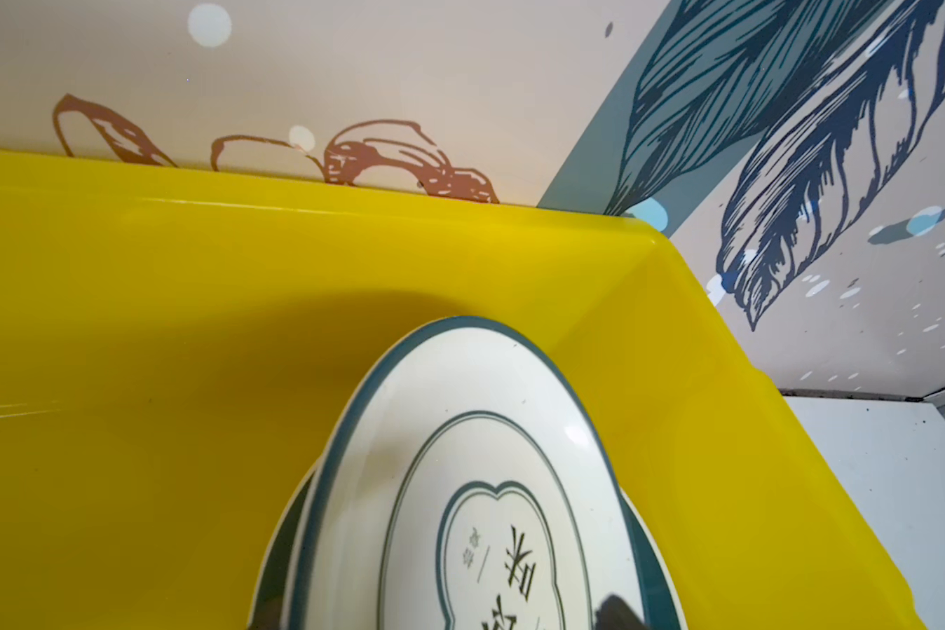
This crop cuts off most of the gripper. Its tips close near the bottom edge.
> Calculate the tool-frame translation, excluding approach, that aligns the gripper with the yellow bin near column 64, row 304. (Unit: centimeters)
Left 10.3 centimeters and up 4.0 centimeters.
> In the direction the gripper is pointing, how far off is the plate near column 500, row 449 in centimeters?
Approximately 5.5 centimeters.
> sideways move needed to align with the plate near column 500, row 449 in centimeters?
Right 1.9 centimeters.
